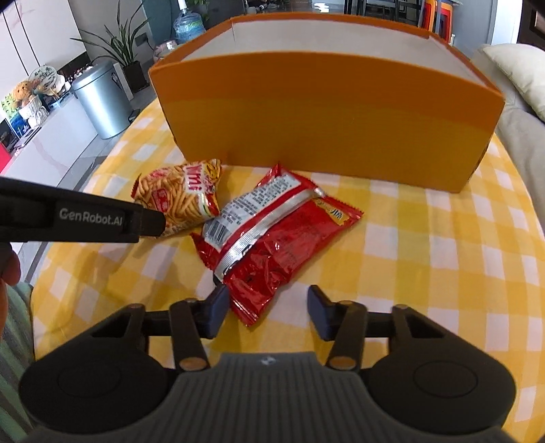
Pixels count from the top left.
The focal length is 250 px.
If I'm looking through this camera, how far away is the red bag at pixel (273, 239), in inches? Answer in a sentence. The depth of the red bag at pixel (273, 239) is 6.6 in.
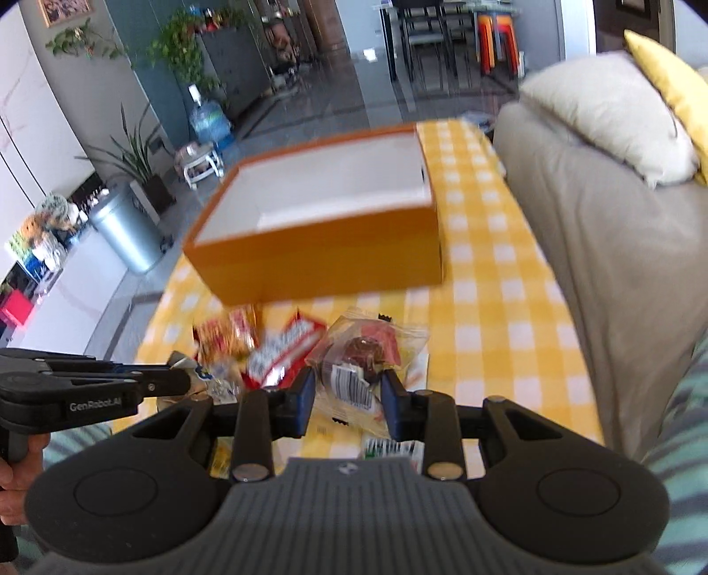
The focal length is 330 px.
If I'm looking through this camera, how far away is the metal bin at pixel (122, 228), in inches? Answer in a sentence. The depth of the metal bin at pixel (122, 228) is 46.8 in.
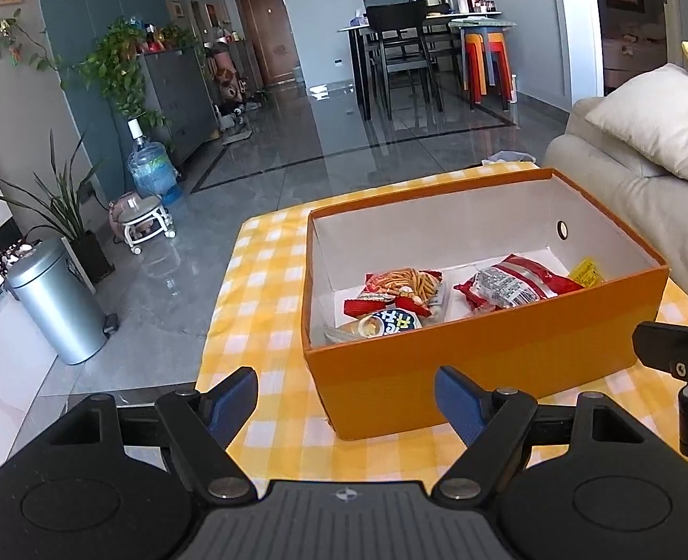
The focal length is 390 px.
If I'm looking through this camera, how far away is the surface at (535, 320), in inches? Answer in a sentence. The depth of the surface at (535, 320) is 9.6 in.
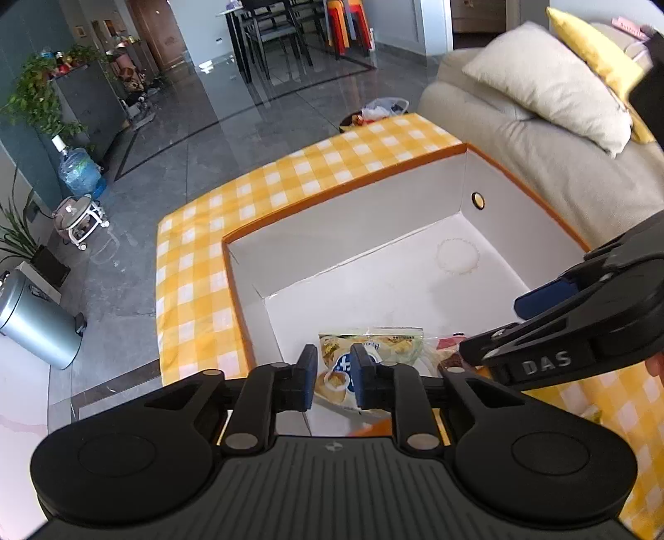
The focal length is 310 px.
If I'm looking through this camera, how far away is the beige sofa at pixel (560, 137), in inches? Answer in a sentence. The depth of the beige sofa at pixel (560, 137) is 18.6 in.
